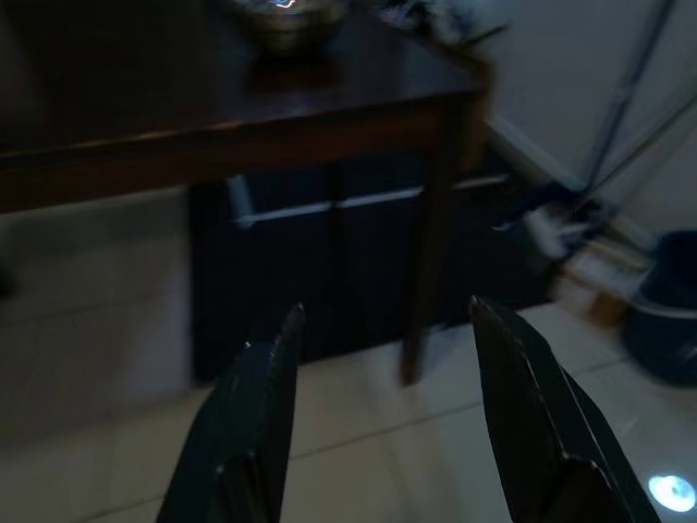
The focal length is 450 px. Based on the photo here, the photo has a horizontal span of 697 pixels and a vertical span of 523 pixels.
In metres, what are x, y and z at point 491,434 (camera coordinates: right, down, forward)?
(0.028, 0.034, 0.088)

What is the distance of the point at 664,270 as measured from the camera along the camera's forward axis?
88.6cm

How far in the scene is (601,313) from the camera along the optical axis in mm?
1032

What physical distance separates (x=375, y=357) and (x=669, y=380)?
0.619 meters

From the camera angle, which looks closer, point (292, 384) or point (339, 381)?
point (292, 384)

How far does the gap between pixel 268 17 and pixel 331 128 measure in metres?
0.172

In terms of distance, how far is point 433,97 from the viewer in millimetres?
494

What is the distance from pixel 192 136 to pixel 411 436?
2.214 feet

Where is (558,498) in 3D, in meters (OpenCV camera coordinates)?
(0.033, 0.037, 0.070)

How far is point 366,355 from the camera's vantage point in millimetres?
986

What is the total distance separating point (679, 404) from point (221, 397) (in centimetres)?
110.1

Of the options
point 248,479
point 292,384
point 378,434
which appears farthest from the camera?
point 378,434

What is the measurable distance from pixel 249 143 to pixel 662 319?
0.867 metres

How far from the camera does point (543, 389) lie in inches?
2.93

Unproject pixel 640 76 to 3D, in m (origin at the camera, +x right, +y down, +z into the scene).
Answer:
(0.722, -0.462, 1.104)

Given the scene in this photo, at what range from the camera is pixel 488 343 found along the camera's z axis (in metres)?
0.096

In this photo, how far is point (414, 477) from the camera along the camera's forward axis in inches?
31.51

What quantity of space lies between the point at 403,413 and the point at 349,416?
109 millimetres

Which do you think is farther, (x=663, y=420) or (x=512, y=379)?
(x=663, y=420)

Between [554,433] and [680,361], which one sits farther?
[680,361]

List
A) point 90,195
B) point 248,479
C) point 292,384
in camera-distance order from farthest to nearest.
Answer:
point 90,195
point 292,384
point 248,479

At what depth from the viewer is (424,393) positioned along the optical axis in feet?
3.005

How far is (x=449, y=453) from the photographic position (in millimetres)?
829
